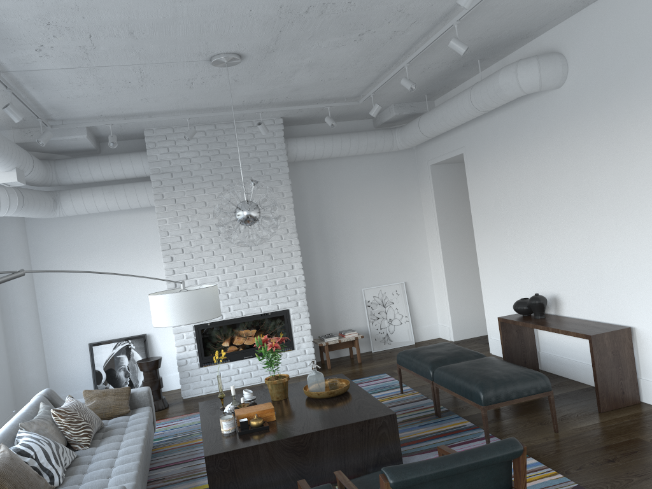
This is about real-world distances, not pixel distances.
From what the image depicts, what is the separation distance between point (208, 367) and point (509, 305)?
357 cm

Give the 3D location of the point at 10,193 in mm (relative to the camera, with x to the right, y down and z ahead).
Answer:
(-3164, -514, 5664)

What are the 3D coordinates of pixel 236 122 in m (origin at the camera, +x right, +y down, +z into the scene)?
(-1.09, -1.49, 6.90)

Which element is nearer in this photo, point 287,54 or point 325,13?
point 325,13

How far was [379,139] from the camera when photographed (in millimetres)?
7464

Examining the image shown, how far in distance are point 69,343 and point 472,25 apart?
5769 mm

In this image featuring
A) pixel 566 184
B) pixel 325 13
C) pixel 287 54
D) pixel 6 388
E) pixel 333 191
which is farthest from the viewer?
pixel 333 191

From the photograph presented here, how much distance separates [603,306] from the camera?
486 cm

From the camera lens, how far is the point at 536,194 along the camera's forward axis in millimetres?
5541

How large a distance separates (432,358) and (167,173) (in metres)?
3.75

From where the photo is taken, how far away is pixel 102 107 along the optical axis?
553 cm

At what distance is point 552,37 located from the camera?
5.01 meters

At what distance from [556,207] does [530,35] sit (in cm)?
159

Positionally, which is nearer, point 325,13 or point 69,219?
point 325,13

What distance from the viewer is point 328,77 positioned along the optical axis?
5586 millimetres

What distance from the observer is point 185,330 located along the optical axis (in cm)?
669

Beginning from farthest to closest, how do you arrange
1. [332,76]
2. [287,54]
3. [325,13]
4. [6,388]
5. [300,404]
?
[6,388], [332,76], [287,54], [300,404], [325,13]

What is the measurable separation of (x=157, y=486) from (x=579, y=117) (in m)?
4.51

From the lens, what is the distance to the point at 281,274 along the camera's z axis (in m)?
6.99

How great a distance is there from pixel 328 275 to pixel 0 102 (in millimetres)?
4354

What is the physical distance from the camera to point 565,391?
5.06 meters

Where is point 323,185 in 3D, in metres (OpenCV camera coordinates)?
(-0.04, -0.81, 7.76)

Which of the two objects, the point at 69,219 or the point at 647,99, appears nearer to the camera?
the point at 647,99
